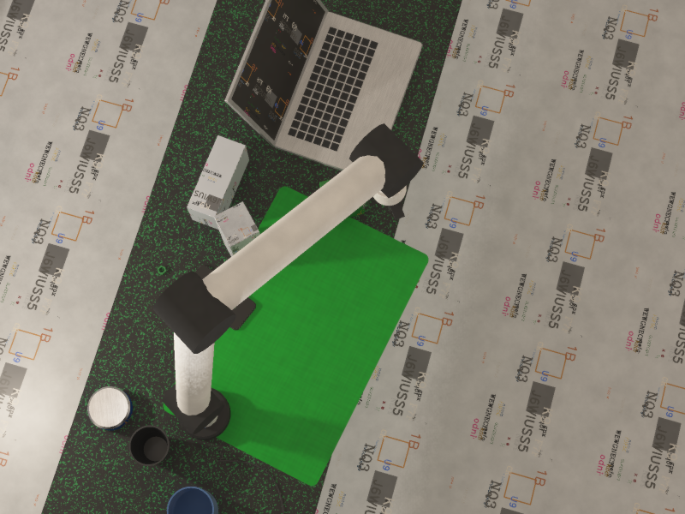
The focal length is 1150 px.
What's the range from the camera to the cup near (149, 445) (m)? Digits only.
2.29
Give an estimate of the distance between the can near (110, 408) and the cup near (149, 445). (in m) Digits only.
0.11
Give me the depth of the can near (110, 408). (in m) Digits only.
2.28
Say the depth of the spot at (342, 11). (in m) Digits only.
2.52
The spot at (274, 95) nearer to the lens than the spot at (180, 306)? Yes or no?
no
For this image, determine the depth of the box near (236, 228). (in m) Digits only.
2.19
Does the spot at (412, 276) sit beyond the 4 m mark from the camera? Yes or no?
no
